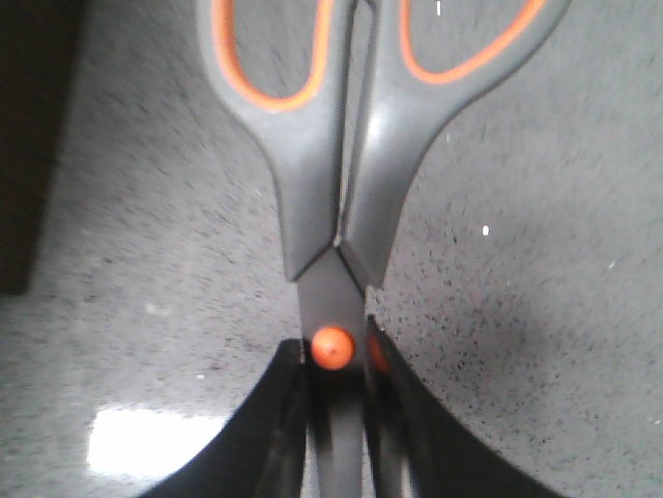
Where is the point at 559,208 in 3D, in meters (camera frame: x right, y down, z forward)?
(0.140, -0.018, 0.311)

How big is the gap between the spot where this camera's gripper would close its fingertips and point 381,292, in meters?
0.183

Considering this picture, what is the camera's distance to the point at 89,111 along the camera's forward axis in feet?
1.019

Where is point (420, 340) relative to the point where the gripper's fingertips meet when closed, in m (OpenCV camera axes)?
(0.049, 0.027, 0.176)

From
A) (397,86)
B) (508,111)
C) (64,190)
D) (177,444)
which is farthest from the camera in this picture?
(508,111)

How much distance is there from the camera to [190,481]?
0.213 feet

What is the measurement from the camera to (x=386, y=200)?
10.3 cm

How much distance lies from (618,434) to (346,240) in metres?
0.261

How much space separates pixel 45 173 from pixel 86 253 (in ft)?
0.167

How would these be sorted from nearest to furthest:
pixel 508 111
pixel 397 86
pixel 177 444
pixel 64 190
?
pixel 397 86
pixel 177 444
pixel 64 190
pixel 508 111

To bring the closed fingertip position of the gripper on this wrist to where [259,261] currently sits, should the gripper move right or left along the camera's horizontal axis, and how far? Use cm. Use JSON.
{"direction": "left", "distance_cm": 4.3}

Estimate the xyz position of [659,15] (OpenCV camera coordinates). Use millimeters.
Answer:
(218, -146, 338)

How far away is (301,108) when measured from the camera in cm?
10.0

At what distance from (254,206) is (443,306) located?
126 mm

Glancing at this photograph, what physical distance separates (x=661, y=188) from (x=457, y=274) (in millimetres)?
139

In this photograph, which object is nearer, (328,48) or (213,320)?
(328,48)

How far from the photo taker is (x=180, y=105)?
1.032ft

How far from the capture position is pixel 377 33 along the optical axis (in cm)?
9.6

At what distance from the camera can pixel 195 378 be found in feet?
0.932

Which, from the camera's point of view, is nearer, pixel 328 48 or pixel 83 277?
pixel 328 48

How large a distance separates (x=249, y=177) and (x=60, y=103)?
0.382 feet

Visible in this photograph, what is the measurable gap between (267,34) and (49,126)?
141mm

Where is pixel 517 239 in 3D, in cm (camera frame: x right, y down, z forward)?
(11.3, 0.1, 30.6)

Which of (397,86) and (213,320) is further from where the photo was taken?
(213,320)

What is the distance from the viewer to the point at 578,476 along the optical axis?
28.0 cm

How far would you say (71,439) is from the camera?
276mm

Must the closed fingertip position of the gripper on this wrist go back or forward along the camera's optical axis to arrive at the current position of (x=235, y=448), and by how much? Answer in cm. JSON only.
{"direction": "back", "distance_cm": 4.4}
